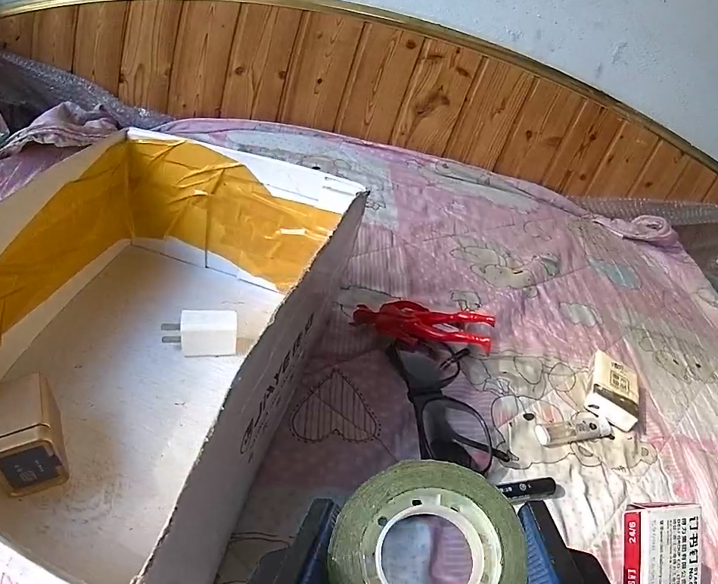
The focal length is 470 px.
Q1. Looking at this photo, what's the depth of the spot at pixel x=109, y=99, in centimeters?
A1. 62.7 centimeters.

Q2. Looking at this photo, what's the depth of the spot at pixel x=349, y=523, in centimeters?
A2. 9.8 centimeters.

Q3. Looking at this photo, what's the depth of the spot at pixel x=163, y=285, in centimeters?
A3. 38.8 centimeters.

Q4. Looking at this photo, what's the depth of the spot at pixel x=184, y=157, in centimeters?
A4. 35.7 centimeters.

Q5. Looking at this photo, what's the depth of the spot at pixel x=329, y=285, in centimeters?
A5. 30.8 centimeters.

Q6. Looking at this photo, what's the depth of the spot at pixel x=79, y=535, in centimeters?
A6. 20.8 centimeters.

